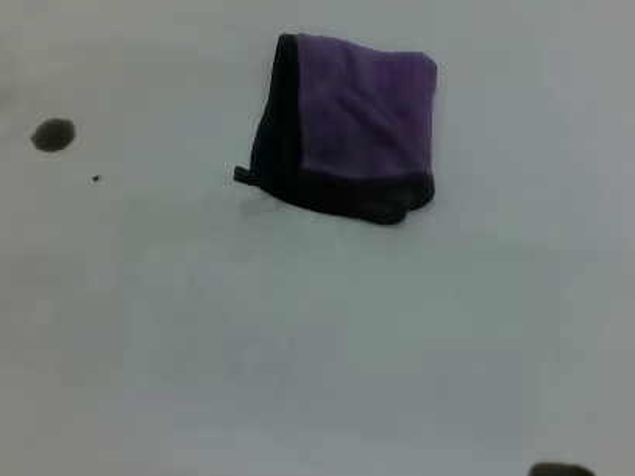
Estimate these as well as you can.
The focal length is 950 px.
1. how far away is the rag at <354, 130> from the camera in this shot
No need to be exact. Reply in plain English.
The rag at <354, 130> sits 588mm from the camera.
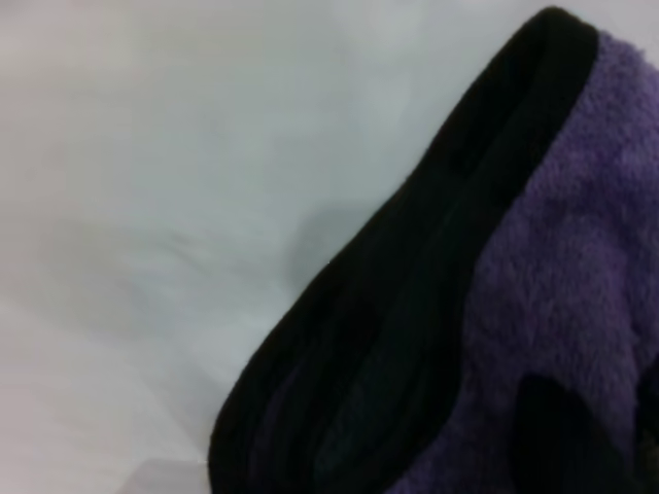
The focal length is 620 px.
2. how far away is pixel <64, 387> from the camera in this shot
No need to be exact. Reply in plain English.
Pixel <64, 387> sits 128mm from the camera.
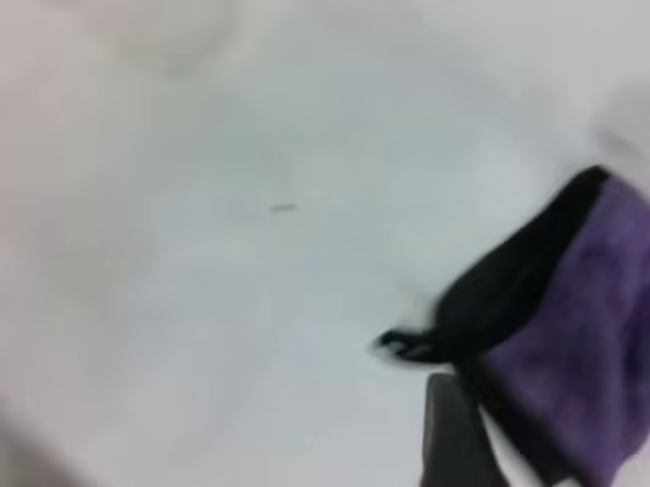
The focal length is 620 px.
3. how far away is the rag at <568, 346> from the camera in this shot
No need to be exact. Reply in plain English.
The rag at <568, 346> sits 279mm from the camera.
